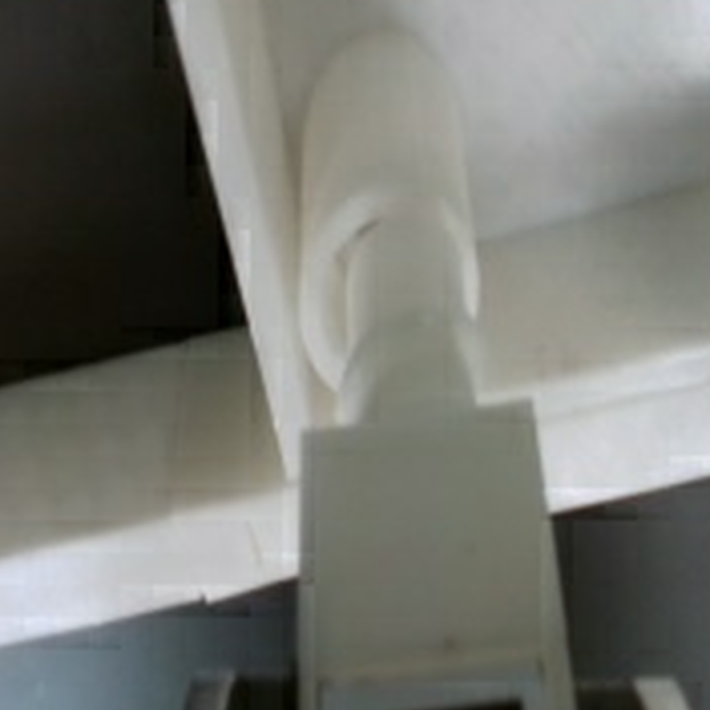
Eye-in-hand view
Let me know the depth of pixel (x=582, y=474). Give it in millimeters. 145 millimeters.
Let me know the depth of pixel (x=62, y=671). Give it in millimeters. 231 millimeters.
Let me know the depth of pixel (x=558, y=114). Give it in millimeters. 133 millimeters.
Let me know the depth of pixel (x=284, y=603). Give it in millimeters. 219 millimeters.
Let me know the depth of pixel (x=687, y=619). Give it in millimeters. 235 millimeters.
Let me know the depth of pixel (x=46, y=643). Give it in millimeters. 223 millimeters.
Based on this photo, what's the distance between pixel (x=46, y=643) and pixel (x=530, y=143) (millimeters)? 187 millimeters.
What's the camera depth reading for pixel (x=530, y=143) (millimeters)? 135 millimeters.
